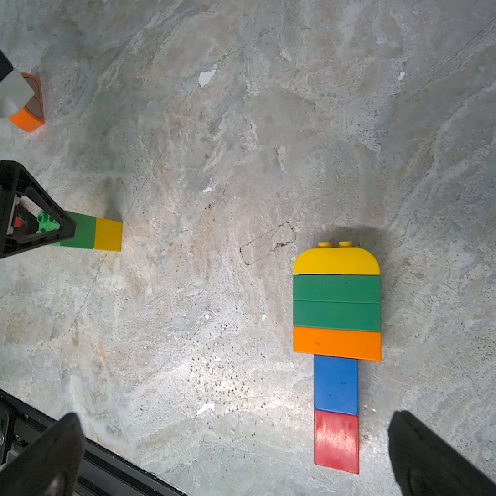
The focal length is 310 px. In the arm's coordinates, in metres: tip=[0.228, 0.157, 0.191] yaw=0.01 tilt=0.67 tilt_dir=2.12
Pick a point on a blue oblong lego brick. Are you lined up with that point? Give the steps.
Blue oblong lego brick: pixel (336, 372)
Spot straight below the gripper: (307, 346)
Error right in the picture ≈ 0.022 m
Error up in the picture ≈ -0.016 m
Picture right, in the arm's axes = (cos(yaw), sin(yaw)) = (cos(0.01), sin(0.01)) = (1.000, 0.010)
Picture up, in the arm's axes = (-sin(yaw), cos(yaw)) = (-0.010, 1.000)
Move = error right · picture right + error up · picture up = 0.022 · (1.000, 0.010) + (-0.016) · (-0.010, 1.000) = (0.022, -0.016) m
New position = tip + move = (0.228, 0.157) + (0.022, -0.016) = (0.250, 0.141) m
Length of the move = √(0.022² + (-0.016)²) = 0.027 m
Lined up (within 0.02 m)? 0.027 ≥ 0.02, so no
